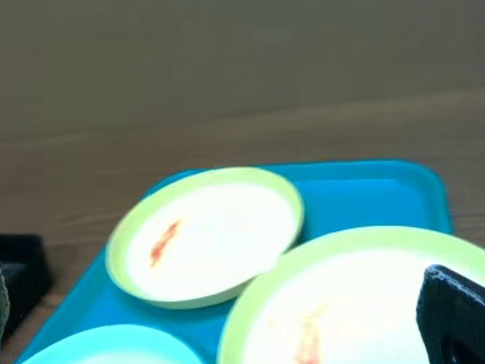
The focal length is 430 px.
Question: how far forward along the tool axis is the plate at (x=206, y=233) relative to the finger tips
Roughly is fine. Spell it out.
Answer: twenty-seven centimetres

